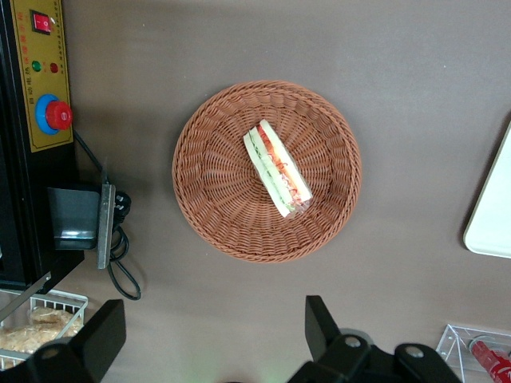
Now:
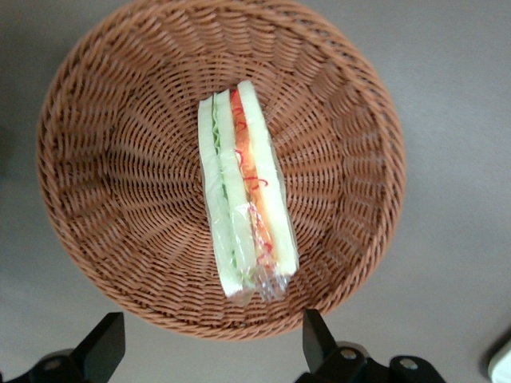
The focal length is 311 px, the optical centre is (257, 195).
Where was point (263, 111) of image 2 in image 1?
[275, 131]
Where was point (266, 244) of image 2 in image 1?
[294, 189]
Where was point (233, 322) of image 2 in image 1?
[293, 248]
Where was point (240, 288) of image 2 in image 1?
[289, 212]
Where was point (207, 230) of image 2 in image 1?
[265, 202]
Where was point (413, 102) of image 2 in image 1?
[353, 99]
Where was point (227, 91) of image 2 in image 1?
[255, 127]
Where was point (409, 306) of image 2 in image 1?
[397, 215]
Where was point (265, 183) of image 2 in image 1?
[286, 164]
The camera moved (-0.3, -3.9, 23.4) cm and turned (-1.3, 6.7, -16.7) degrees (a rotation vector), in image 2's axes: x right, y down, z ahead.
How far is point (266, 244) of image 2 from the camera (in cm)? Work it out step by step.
Same point in image 1: (294, 189)
Lens distortion: small
Corrected for the turn = (294, 189) rotated by (1.3, -6.7, 16.7) degrees = (259, 188)
Disparity in y = 188 - 244 = -56 px
Pixels from centre = 188 - 195 = -7 px
Depth = (focal length * move down - pixels from centre * move ahead) / disparity = (311 * (-3.9) - (-7) * 23.4) / (-56) = (-1212.9 - (-163.8)) / (-56) = -1049.1 / (-56) = 18.7 cm
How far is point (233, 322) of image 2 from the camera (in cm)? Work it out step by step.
Same point in image 1: (293, 248)
Lens distortion: small
Corrected for the turn = (293, 248) rotated by (1.3, -6.7, 16.7) degrees = (241, 243)
Disparity in y = 243 - 322 = -79 px
Pixels from centre = 243 - 195 = 48 px
Depth = (focal length * move down - pixels from centre * move ahead) / disparity = (311 * (-3.9) - 48 * 23.4) / (-79) = (-1212.9 - 1123.2) / (-79) = -2336.1 / (-79) = 29.6 cm
